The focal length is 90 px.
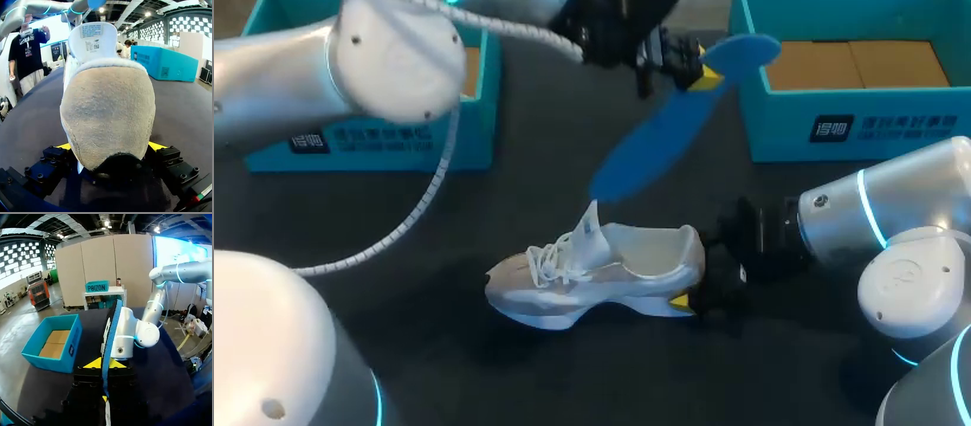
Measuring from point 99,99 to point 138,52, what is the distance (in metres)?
0.54

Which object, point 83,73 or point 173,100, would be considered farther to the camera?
point 173,100

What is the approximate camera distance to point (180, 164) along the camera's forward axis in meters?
0.04

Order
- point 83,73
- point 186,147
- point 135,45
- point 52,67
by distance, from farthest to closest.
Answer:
point 52,67
point 135,45
point 186,147
point 83,73

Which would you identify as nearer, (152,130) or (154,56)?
(152,130)

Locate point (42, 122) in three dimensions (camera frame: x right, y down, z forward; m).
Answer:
(-0.150, 0.037, 0.182)

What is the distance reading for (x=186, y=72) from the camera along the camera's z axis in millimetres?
310

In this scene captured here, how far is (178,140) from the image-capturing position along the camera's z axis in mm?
117

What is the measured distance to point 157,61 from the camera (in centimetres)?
30.1

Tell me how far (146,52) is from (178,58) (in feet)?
0.51

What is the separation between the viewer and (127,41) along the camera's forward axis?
178.3 cm

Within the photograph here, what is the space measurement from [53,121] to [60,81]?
0.959ft

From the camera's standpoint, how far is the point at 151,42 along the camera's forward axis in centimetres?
493.0

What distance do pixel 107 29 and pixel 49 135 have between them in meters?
0.21

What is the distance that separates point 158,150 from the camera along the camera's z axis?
2.67 inches

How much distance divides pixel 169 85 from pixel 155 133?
26.3 centimetres

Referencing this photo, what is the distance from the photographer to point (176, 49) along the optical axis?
3844 mm

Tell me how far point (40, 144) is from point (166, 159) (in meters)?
0.19

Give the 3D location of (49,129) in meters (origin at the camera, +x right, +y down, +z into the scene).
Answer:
(-0.119, 0.048, 0.163)

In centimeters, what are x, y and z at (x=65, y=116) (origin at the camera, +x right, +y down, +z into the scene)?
(-2.6, 0.6, 5.6)

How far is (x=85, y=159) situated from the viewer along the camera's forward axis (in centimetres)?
6.1

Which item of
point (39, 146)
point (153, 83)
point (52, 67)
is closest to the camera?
point (39, 146)

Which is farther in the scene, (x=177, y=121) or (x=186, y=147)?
(x=177, y=121)
